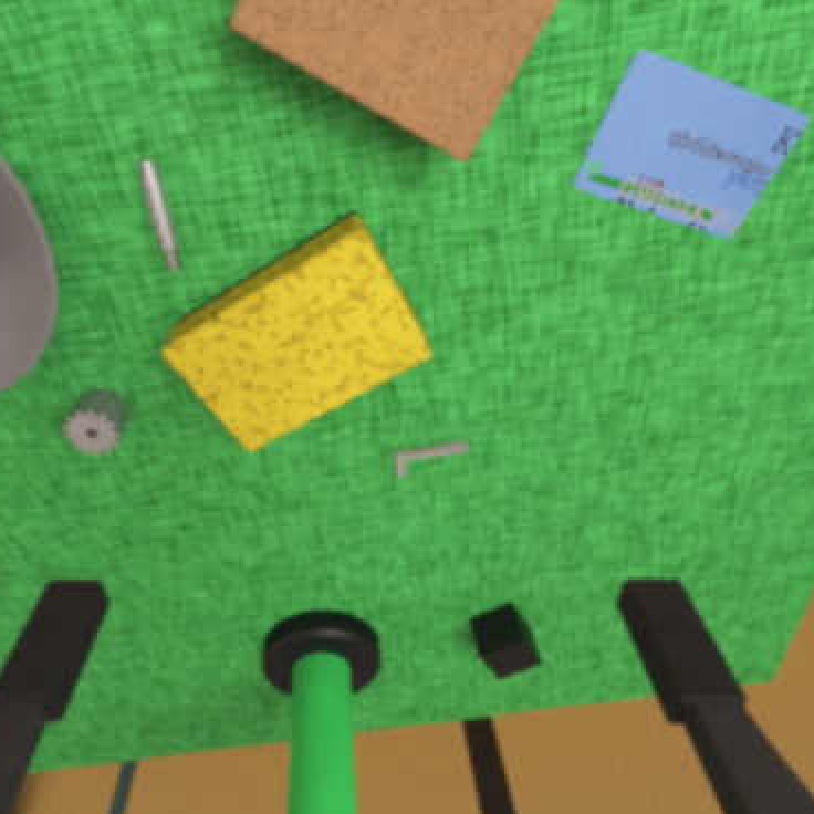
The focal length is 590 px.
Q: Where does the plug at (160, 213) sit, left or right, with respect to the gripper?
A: Left
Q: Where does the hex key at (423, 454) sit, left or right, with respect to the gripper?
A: Right
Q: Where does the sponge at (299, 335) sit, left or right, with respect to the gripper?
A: Left
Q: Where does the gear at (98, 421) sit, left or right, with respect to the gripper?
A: Left
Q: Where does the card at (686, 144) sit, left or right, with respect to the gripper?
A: Right
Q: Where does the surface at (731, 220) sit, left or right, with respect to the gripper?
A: Right
